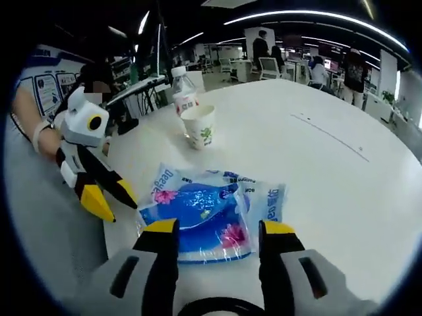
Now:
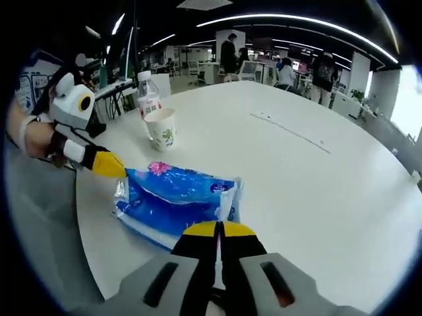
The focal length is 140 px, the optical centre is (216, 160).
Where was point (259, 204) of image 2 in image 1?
[299, 213]
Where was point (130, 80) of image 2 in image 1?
[163, 76]
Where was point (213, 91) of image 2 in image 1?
[249, 89]
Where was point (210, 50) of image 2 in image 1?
[240, 48]
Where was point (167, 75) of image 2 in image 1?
[200, 72]
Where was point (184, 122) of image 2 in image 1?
[222, 120]
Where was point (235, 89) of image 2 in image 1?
[270, 87]
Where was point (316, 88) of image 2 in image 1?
[348, 89]
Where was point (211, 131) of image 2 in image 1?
[251, 131]
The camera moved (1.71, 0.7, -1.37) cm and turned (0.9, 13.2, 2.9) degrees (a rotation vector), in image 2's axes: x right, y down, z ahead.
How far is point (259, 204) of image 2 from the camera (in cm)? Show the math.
Same point in image 1: (299, 213)
Lens distortion: too large to triangulate
Depth: about 20.3 cm
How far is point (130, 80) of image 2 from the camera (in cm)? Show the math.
Same point in image 1: (163, 76)
Lens distortion: too large to triangulate
Depth: about 42.0 cm
